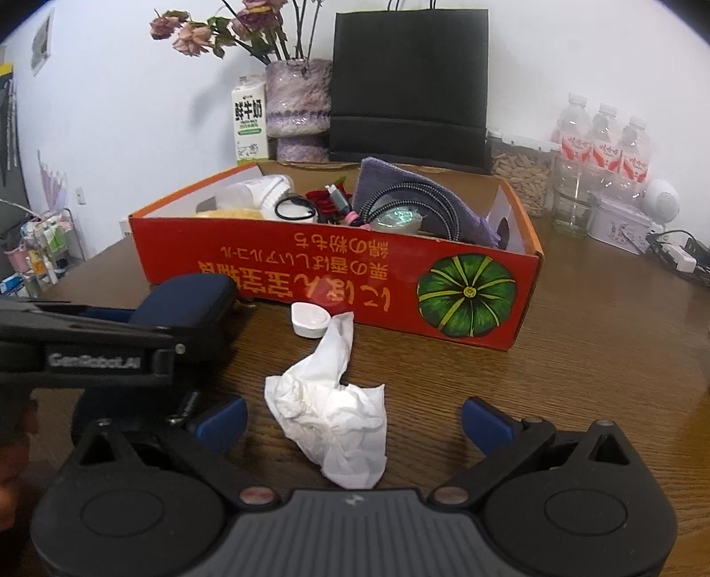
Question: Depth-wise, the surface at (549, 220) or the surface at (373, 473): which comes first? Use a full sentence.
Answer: Of the surface at (373, 473) and the surface at (549, 220), the one nearer the lens is the surface at (373, 473).

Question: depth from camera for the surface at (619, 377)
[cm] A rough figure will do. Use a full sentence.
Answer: The surface at (619, 377) lies at roughly 18 cm from the camera.

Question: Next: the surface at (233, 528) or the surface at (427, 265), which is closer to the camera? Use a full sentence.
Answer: The nearer to the camera, of the surface at (233, 528) and the surface at (427, 265), is the surface at (233, 528).

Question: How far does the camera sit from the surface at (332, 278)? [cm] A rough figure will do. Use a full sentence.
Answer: From the lens, the surface at (332, 278) is about 21 cm away.

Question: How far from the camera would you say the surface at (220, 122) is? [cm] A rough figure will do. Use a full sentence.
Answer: The surface at (220, 122) appears at a camera distance of 67 cm.

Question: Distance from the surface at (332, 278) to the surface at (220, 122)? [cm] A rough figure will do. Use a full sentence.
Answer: A string stretched from the surface at (220, 122) to the surface at (332, 278) would measure 73 cm.

